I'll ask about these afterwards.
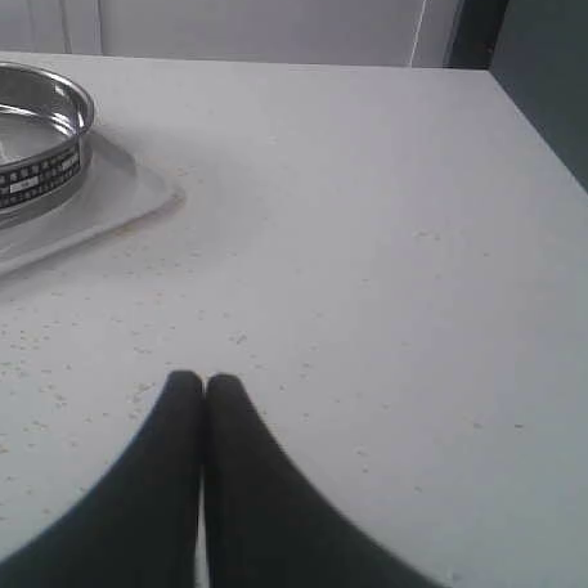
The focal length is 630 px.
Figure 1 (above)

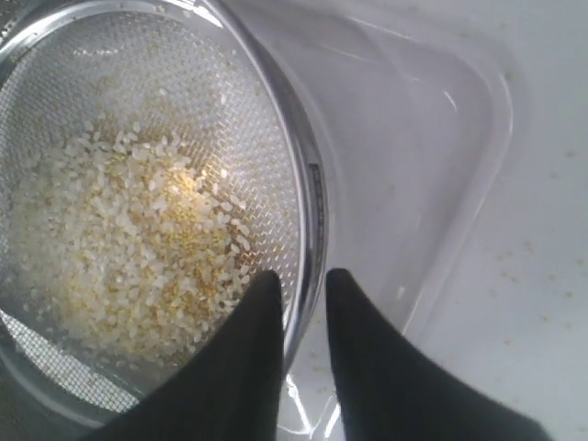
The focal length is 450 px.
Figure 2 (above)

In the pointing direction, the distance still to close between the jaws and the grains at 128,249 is 71 mm.
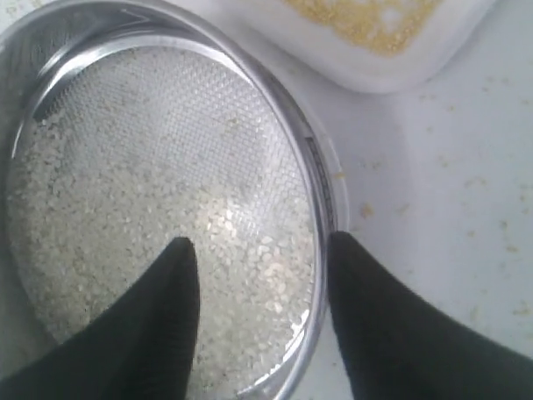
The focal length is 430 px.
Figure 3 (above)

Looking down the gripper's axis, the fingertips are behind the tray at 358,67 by 83 mm.
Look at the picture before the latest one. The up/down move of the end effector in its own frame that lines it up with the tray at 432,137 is 36 mm up.
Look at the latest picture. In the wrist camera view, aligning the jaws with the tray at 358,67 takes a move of 46 mm to the right and 49 mm up.
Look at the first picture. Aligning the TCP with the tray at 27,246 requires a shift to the left.
